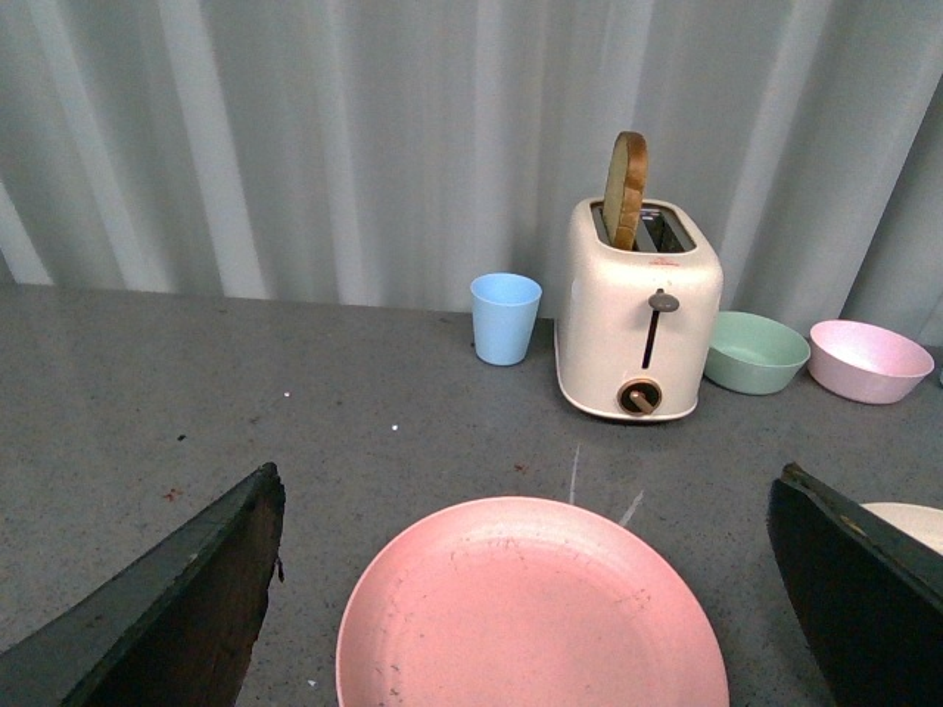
How far does the arm still need to advance before the fingertips are even with the pink plate at (529, 611)? -> 177 millimeters.
What's the planar correction from the current tool axis to the pink plate at (529, 611)? -> 31 millimeters right and 269 millimeters down.
